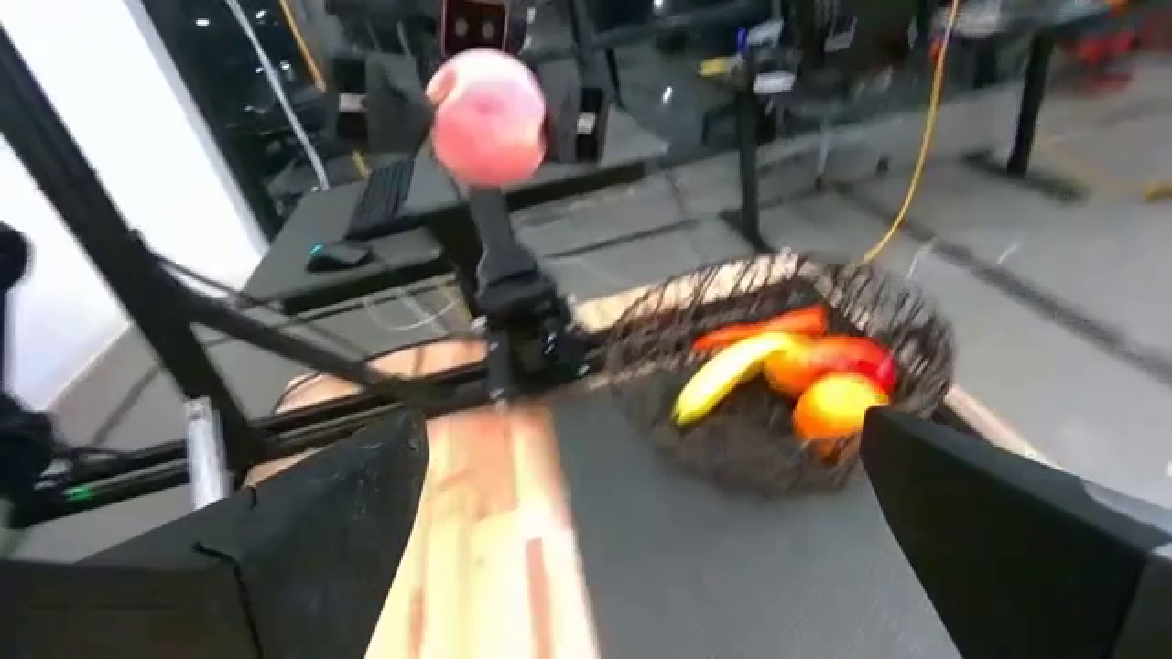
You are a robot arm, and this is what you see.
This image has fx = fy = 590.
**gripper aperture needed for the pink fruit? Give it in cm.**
Approx. 7 centimetres.

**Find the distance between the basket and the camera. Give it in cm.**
Approx. 49 centimetres.

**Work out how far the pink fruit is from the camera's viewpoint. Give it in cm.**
Approx. 35 centimetres.

